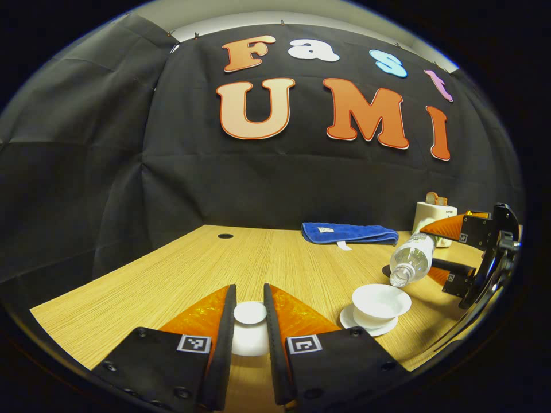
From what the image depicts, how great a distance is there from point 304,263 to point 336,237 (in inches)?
8.56

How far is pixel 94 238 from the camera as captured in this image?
1.149 ft

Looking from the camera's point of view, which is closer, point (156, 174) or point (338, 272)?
point (338, 272)

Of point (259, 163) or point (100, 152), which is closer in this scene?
point (100, 152)

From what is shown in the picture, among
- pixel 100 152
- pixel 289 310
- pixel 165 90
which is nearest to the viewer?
pixel 289 310

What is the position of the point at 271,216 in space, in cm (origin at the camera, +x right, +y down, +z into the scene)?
(-1.6, 4.5, 72.6)

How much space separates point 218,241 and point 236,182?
10.70 inches

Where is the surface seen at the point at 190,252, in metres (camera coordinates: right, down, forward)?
(-0.218, 0.136, 0.428)

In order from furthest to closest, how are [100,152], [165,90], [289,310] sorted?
[165,90], [100,152], [289,310]

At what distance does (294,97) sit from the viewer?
0.601 meters

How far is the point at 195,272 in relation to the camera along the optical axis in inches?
12.60

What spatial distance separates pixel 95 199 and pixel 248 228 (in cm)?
59.2

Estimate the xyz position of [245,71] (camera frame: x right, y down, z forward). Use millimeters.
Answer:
(-97, -656, 578)

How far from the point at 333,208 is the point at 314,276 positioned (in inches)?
15.63

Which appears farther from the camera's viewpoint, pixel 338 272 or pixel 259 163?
pixel 259 163

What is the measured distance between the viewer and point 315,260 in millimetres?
451

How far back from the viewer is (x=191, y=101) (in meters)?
0.592

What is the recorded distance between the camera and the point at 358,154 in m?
0.630

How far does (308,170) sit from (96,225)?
0.773m

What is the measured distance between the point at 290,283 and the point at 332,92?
75.8 cm

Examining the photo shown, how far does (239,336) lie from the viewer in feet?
0.255

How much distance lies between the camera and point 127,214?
1.664ft

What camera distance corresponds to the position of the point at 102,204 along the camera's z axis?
1.275 ft
